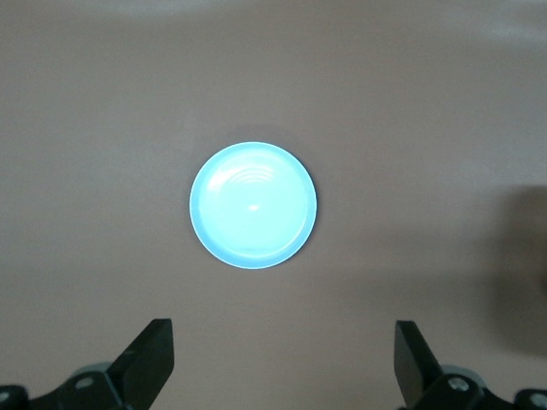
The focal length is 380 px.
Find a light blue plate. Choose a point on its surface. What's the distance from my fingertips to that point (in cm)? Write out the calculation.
Where the fingertips would meet: at (283, 341), depth ~ 16.4 cm
Light blue plate: at (253, 200), depth ~ 56.3 cm
Ahead = object depth - fingertip depth = 56.3 - 16.4 = 39.9 cm
Right of the fingertips ~ -7.0 cm
Down from the fingertips ~ -6.0 cm
Total distance = sqrt(ahead**2 + right**2 + down**2) = sqrt(39.9**2 + (-7.0)**2 + (-6.0)**2) = 41.0 cm
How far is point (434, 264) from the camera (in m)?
0.565
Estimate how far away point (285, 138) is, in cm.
56.7
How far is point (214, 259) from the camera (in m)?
0.569
